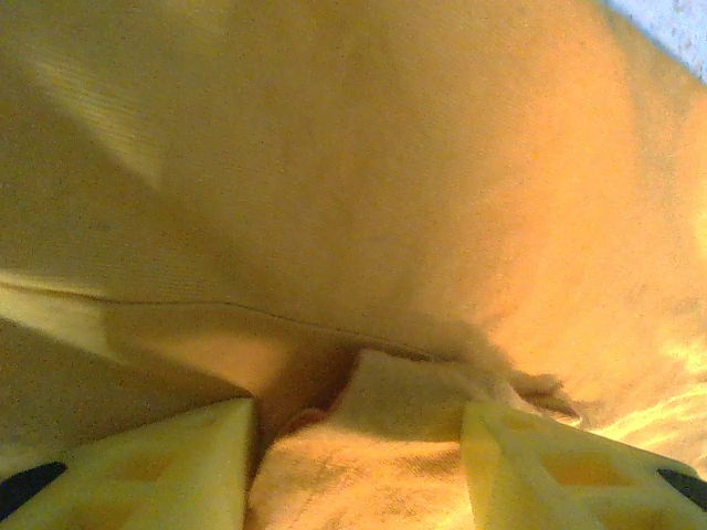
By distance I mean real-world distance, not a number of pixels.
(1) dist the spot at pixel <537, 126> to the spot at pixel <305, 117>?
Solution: 56mm.
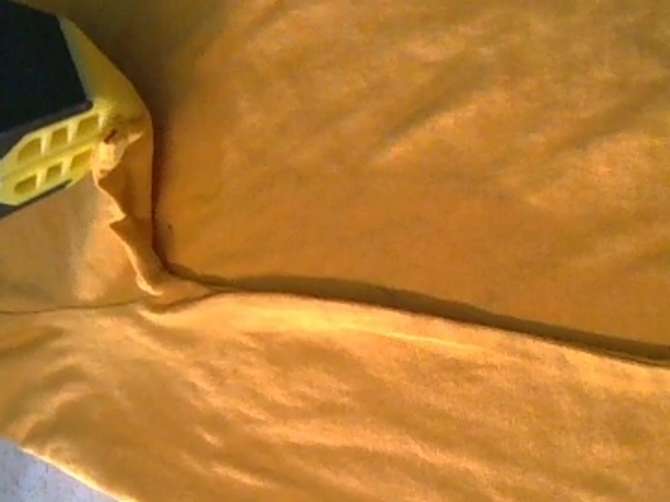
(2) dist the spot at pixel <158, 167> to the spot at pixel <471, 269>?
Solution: 149mm.
